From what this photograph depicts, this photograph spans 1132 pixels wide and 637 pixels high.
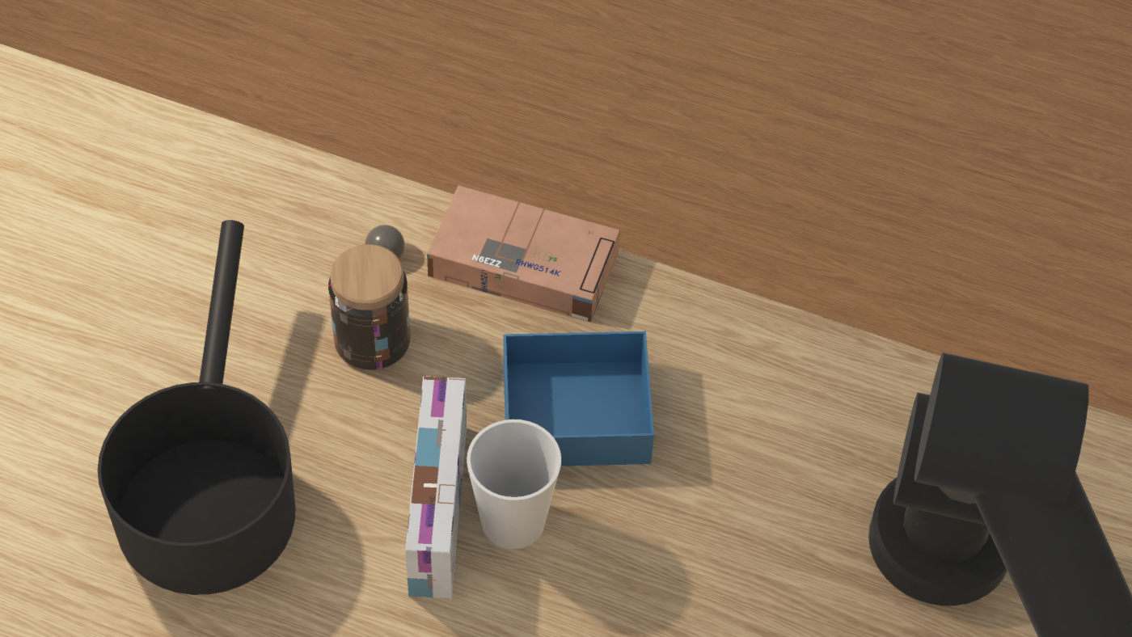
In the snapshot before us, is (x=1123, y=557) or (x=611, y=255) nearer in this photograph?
(x=1123, y=557)

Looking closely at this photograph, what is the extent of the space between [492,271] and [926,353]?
1.419 feet

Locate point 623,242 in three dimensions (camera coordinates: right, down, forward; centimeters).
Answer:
(8.1, -10.7, 306.5)

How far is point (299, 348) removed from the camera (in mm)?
2125

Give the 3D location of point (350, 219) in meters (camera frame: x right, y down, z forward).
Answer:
(-0.219, -0.101, 2.217)

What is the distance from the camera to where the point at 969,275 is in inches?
119.99

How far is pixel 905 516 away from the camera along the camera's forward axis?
1985mm

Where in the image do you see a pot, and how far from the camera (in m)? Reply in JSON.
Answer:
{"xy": [201, 468], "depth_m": 2.040}

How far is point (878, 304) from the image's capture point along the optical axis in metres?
3.02

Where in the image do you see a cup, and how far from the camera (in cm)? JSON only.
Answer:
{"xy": [513, 473], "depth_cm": 200.8}

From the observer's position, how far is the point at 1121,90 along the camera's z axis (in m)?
3.25

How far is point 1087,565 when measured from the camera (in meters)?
1.62

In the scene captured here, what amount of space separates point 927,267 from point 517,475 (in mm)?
1199

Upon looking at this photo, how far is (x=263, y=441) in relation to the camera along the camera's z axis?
202.7 centimetres

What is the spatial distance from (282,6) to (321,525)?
4.806ft

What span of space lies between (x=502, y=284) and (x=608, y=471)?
22.5 cm

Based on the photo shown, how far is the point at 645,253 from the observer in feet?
10.02

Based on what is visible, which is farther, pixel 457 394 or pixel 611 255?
pixel 611 255

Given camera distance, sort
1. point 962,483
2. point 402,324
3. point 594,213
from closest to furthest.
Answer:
point 962,483
point 402,324
point 594,213
